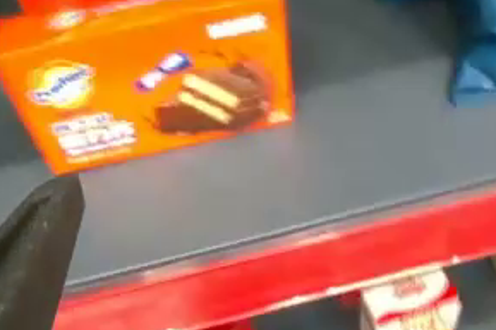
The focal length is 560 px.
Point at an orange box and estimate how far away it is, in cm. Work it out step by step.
Location: (148, 74)
Endpoints: (12, 101), (287, 40)
Size in pixels = √((287 - 12)² + (101 - 40)²) = 282 px
True size ≈ 18.9 cm
Depth = focal length · true size / size in pixels = 560 · 18.9 / 282 = 37.5 cm
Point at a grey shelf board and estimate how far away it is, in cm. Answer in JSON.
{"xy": [380, 150], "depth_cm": 40.0}
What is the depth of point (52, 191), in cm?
11.0
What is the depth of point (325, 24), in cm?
51.2
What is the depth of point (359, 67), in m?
0.46
